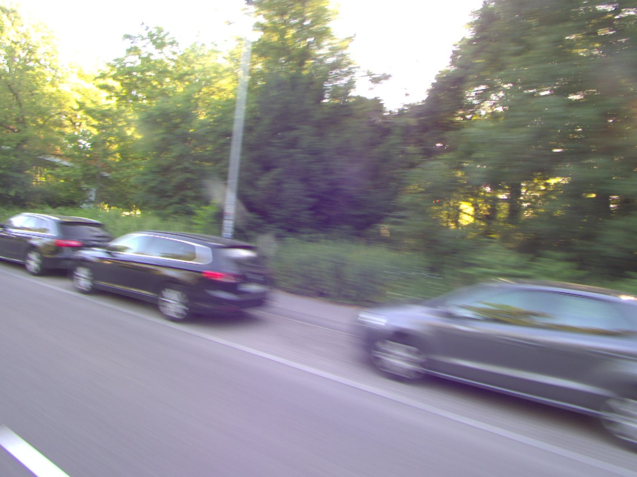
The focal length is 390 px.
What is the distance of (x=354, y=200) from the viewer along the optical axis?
12124mm

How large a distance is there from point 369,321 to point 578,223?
7.97 meters

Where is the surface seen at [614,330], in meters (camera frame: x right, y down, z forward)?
(3.62, 1.09, 4.82)

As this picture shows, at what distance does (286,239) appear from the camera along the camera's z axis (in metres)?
11.9

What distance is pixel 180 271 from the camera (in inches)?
260

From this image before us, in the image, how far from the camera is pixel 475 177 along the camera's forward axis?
1313cm

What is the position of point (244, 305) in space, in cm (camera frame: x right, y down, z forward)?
(-125, 109, 659)

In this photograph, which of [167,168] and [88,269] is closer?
[88,269]

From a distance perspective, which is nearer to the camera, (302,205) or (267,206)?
(302,205)

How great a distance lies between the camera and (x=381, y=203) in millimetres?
12963

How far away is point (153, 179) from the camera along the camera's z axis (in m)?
16.5

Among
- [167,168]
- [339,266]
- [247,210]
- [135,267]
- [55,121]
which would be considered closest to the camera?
[135,267]

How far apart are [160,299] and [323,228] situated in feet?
23.7

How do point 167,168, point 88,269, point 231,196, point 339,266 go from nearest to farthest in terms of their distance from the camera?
point 88,269, point 339,266, point 231,196, point 167,168

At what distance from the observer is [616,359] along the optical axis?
3.90 metres

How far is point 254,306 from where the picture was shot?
674 centimetres

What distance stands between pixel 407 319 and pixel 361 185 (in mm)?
7783

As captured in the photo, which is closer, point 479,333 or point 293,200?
point 479,333

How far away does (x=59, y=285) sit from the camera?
8.71 metres

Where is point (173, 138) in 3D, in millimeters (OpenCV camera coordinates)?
(-5981, -3962, 16217)

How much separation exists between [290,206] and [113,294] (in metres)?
5.47

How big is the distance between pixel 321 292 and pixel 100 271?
16.7 ft

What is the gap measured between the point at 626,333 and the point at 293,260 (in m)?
7.75
